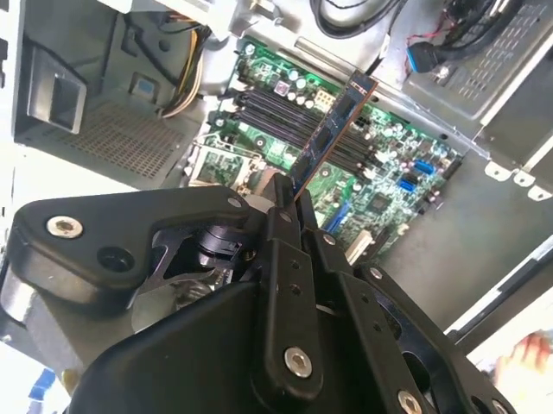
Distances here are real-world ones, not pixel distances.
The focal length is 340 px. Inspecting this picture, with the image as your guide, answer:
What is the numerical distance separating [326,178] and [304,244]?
0.813 feet

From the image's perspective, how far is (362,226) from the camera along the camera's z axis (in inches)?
15.44

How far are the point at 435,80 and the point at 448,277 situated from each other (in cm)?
17.4

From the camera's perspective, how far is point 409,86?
311mm

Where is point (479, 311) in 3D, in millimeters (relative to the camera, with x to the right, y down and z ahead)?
(149, 77, 247)

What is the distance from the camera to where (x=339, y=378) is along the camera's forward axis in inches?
2.78

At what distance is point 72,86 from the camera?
180 millimetres

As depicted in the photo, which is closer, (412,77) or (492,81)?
(492,81)

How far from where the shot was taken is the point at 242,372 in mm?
64

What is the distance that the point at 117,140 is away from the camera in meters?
0.247

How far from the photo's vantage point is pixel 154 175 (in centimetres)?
23.2

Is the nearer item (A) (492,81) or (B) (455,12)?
(A) (492,81)

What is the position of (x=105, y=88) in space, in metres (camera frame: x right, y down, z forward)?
(-0.159, -0.111, 0.318)

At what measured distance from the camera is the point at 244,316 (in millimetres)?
77

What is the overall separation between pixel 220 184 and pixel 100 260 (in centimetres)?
29.7

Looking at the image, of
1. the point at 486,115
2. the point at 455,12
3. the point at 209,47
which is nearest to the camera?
the point at 486,115

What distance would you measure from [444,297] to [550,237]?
0.115 metres

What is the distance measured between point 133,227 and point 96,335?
0.082 feet

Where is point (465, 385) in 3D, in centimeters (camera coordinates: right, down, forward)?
(4.5, 4.3, 8.0)

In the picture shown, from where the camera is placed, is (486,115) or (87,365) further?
(486,115)

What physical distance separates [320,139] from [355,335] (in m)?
0.088

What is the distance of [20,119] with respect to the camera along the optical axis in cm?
18.6

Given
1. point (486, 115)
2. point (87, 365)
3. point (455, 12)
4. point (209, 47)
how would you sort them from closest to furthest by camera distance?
point (87, 365) < point (486, 115) < point (455, 12) < point (209, 47)
